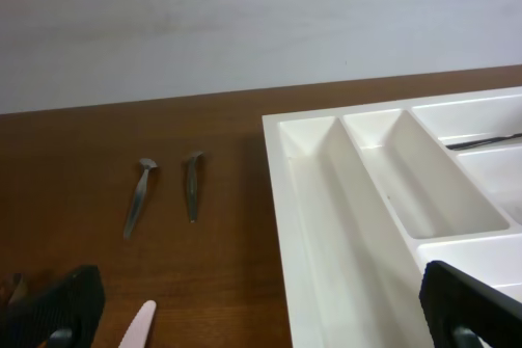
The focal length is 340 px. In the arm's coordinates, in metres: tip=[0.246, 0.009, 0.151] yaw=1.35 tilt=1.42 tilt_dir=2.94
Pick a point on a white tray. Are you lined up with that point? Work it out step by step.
White tray: at (384, 159)
Going straight down, the gripper lands: below the image
Gap right in the image: about 0.131 m
Gap up in the image: about 0.283 m
Image right, in the arm's axes = (cos(yaw), sin(yaw)) = (cos(1.35), sin(1.35)) = (0.219, 0.976)
Image up, in the arm's axes = (-sin(yaw), cos(yaw)) = (-0.976, 0.219)
Move = gap right * image right + gap up * image up = 0.131 * (0.219, 0.976) + 0.283 * (-0.976, 0.219) = (-0.248, 0.190) m
Goal = tip + move = (0.246, 0.009) + (-0.248, 0.190) = (-0.002, 0.199) m
Distance to move = sqrt((-0.248)^2 + 0.190^2) = 0.312 m
Lined up (within 0.02 m)? 0.312 >= 0.02, so no
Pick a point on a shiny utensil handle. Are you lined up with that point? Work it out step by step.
Shiny utensil handle: at (140, 191)
Going straight down, the gripper lands: below the image
Gap right in the image: about -0.160 m
Gap up in the image: about 0.243 m
Image right, in the arm's axes = (cos(yaw), sin(yaw)) = (cos(1.35), sin(1.35)) = (0.219, 0.976)
Image up, in the arm's axes = (-sin(yaw), cos(yaw)) = (-0.976, 0.219)
Move = gap right * image right + gap up * image up = -0.160 * (0.219, 0.976) + 0.243 * (-0.976, 0.219) = (-0.272, -0.103) m
Goal = tip + move = (0.246, 0.009) + (-0.272, -0.103) = (-0.026, -0.094) m
Distance to move = sqrt((-0.272)^2 + (-0.103)^2) = 0.291 m
Lined up (within 0.02 m)? 0.291 >= 0.02, so no
